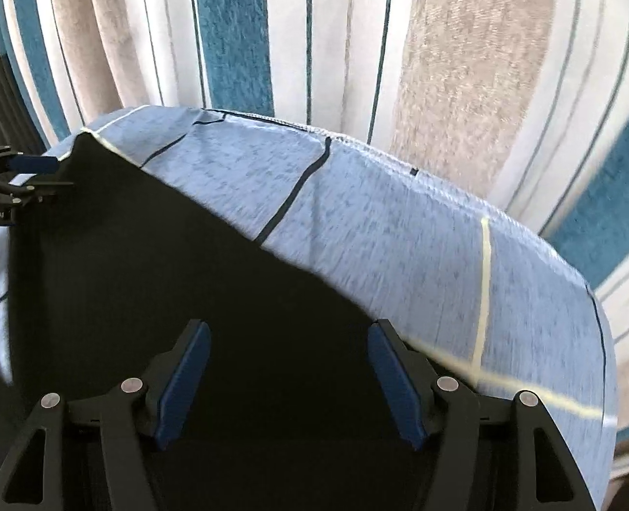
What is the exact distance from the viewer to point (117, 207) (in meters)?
0.204

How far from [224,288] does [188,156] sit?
0.515 feet

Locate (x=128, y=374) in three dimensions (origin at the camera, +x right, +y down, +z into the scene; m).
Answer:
(-0.098, 0.065, 0.129)

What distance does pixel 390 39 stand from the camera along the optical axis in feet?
0.775

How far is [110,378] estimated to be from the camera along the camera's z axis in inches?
4.93

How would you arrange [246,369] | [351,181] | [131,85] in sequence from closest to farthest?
1. [246,369]
2. [351,181]
3. [131,85]

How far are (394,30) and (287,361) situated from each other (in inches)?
11.79

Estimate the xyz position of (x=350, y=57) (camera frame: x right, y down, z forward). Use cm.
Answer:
(4.4, -21.1, 27.1)

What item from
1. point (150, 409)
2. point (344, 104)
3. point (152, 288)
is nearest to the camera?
point (150, 409)

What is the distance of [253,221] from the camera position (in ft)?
0.676

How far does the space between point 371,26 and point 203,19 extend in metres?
0.200

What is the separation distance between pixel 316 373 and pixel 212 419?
0.056 meters

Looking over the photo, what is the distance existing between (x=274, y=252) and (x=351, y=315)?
0.209 ft

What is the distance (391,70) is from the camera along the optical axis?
0.851ft

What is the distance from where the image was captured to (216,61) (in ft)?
0.987

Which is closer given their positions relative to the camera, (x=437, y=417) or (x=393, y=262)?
(x=437, y=417)

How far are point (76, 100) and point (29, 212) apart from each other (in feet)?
1.773

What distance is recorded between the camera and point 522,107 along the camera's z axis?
0.179 meters

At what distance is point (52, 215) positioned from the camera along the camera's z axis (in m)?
0.192

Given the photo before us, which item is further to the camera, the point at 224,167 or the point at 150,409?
the point at 224,167

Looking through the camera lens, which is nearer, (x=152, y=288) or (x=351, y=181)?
(x=152, y=288)

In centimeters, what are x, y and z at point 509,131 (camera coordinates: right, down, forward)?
(16.7, -10.2, 19.8)

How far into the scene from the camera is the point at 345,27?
242 millimetres
